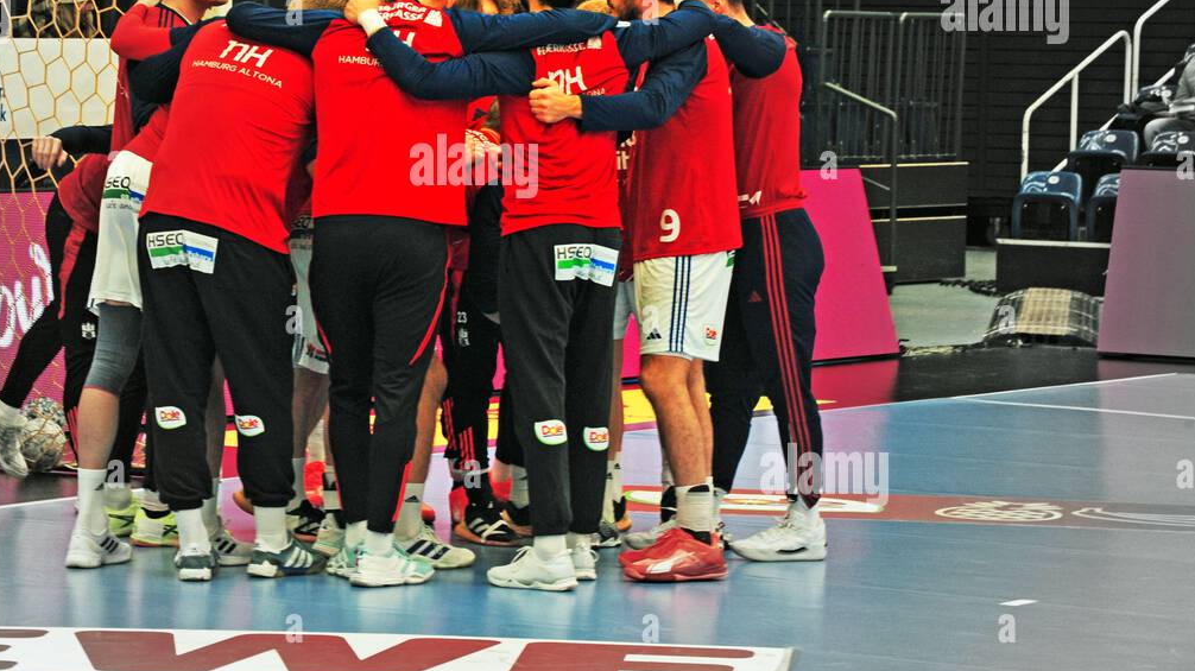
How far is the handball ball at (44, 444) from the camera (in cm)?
934.4
